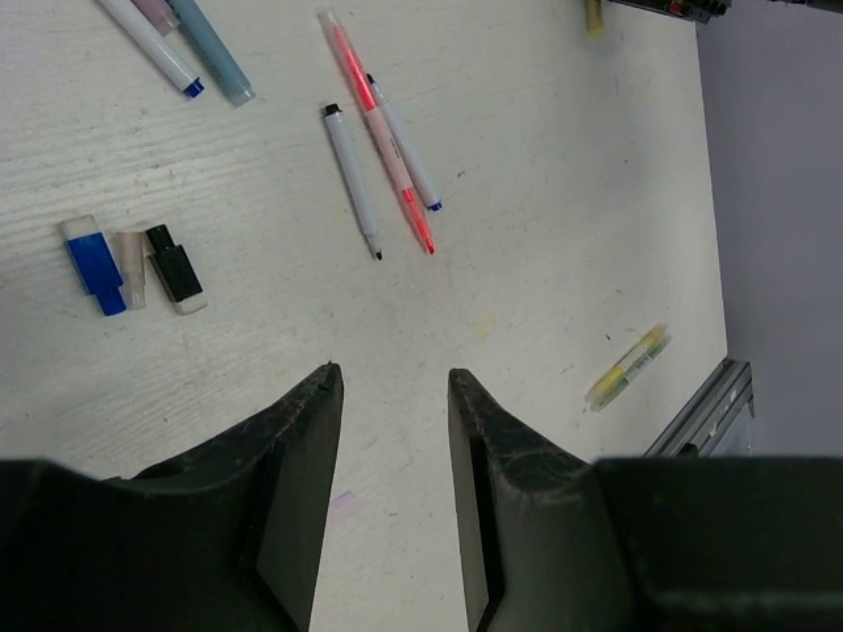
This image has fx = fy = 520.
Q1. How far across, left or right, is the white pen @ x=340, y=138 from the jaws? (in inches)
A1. Left: 1.3 in.

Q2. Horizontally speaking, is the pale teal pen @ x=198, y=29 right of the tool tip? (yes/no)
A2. No.

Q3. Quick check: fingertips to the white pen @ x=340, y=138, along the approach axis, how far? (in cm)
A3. 16.9 cm.

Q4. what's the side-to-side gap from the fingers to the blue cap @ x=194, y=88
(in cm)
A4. Left: 9.2 cm.

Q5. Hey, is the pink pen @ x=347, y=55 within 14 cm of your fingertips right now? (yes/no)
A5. No.

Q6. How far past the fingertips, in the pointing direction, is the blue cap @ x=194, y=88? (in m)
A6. 0.141 m.

